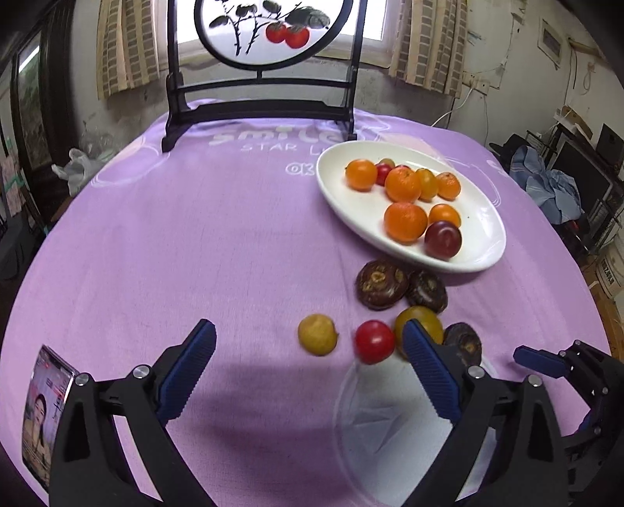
Guess how far the point at (155, 277) is from the lens. Reply in plain English. The depth is 18.4 centimetres.
Guess how far the point at (474, 87) is from the lens. Reply in plain English. The depth is 75.0 centimetres.
Guess how far the point at (208, 387) is from the lens. Reply in plain English. The depth is 13.5 centimetres.
